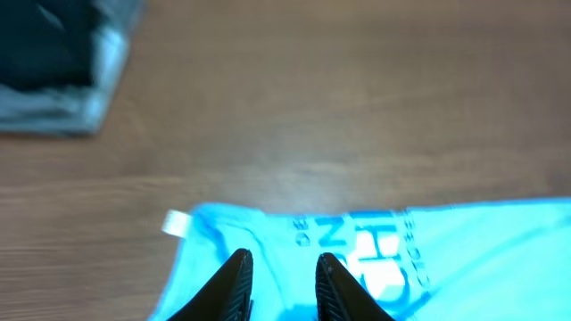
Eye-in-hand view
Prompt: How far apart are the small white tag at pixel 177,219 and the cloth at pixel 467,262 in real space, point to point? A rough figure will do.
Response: 357 mm

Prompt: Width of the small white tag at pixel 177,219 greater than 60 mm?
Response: nope

